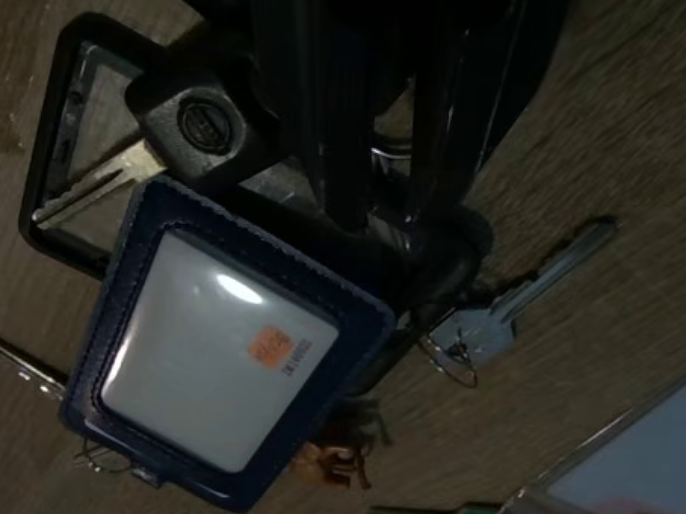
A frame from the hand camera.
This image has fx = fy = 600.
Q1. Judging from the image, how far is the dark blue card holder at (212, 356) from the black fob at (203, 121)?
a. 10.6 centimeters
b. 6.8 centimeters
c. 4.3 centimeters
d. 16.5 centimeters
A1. b

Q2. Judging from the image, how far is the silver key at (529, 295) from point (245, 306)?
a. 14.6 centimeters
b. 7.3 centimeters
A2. b

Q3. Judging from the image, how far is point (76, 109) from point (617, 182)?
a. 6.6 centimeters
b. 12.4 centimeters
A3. b

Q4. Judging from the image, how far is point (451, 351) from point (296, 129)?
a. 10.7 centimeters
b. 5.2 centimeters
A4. a

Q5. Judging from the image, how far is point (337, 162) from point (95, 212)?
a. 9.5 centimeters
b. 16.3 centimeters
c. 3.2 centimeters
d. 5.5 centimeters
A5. a

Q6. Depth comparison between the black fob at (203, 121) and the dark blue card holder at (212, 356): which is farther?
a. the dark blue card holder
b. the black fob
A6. a

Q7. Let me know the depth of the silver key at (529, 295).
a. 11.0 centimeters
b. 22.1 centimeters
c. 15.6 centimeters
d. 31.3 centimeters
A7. c

